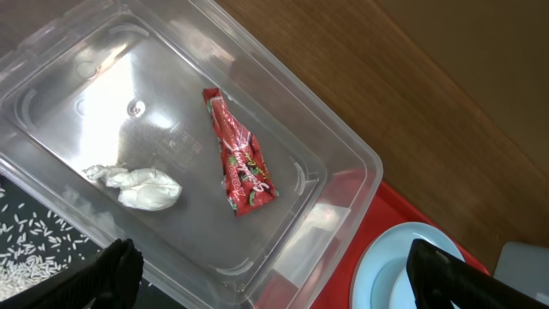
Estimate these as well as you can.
(1) How far from the tips of my gripper is the red snack wrapper at (250, 188)?
1. 202 millimetres
2. 111 millimetres
Solution: 1.
(2) Tell me how much farther the gripper must advance to line up with the white tissue at (149, 189).
1. 228 millimetres
2. 137 millimetres
Solution: 2.
(3) The white tissue at (149, 189) right of the gripper?
1. Yes
2. No
Solution: 2.
